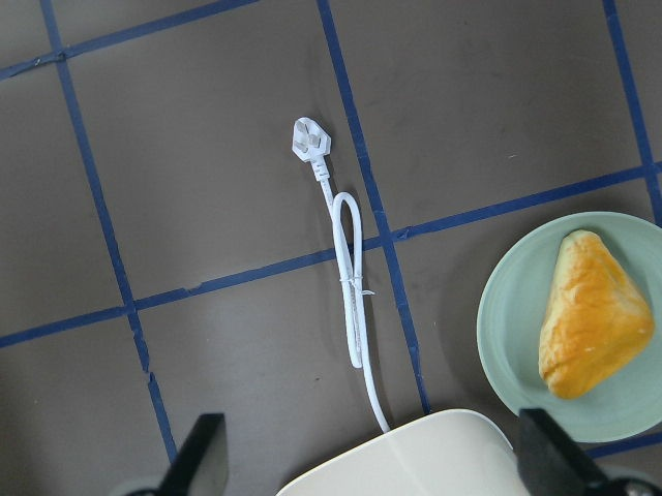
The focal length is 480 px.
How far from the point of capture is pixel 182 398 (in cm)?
44.6

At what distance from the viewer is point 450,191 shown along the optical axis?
1.389 feet

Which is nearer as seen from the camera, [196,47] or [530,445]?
[530,445]

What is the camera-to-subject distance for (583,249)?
0.390 m

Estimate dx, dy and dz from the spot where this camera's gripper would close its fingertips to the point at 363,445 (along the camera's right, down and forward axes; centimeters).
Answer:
(1.3, 11.8, 26.4)

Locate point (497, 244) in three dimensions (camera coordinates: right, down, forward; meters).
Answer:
(0.142, -0.001, 0.425)

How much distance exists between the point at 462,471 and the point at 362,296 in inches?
6.55

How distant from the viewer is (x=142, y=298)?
44.1 cm

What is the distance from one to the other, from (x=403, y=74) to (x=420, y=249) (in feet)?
0.506

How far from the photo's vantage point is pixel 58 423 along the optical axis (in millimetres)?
452

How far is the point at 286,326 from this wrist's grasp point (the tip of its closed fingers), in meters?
0.284

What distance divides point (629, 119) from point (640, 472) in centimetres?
31.9

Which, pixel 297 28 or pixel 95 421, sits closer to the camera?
pixel 297 28

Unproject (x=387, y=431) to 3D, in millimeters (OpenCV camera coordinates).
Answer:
(45, 166, 425)

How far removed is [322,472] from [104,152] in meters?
0.350

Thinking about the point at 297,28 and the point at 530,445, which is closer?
the point at 530,445

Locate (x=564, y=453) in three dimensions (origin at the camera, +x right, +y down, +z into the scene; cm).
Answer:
(5.6, 5.1, 11.7)

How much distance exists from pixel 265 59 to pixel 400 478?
1.269 ft

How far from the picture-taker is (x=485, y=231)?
425mm

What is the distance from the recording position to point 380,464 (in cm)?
42.1

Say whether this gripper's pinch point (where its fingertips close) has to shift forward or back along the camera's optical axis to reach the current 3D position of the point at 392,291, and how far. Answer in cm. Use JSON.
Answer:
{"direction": "forward", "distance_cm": 27.1}

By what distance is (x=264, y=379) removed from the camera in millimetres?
441

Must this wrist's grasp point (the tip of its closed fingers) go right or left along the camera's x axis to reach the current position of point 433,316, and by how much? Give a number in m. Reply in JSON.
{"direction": "right", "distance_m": 0.076}

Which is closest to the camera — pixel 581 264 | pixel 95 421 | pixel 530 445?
pixel 530 445

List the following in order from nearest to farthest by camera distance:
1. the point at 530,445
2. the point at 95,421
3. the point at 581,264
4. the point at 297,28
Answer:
the point at 530,445, the point at 581,264, the point at 297,28, the point at 95,421

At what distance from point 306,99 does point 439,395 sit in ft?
0.955

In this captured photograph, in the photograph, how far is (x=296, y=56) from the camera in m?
0.421
